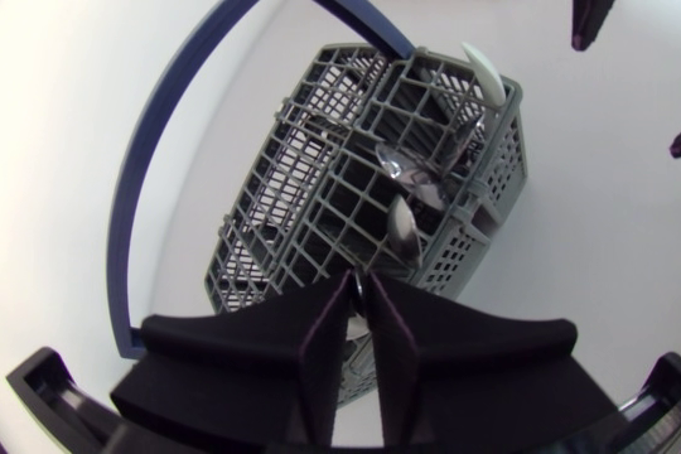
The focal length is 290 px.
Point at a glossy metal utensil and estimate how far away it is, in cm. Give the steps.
Location: (401, 233)
Edge pixels: (404, 198), (404, 261)
Size in pixels = 261 - 198 = 63 px
Real size ~ 2.6 cm
Distance from the camera = focal length * real size / size in pixels = 290 * 2.6 / 63 = 12.0 cm
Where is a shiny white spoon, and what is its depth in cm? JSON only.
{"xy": [484, 69], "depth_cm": 9.1}
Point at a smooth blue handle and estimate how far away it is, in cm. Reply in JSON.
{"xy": [128, 189], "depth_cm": 7.9}
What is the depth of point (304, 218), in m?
0.150
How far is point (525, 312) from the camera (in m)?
0.178
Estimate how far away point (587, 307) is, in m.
0.150
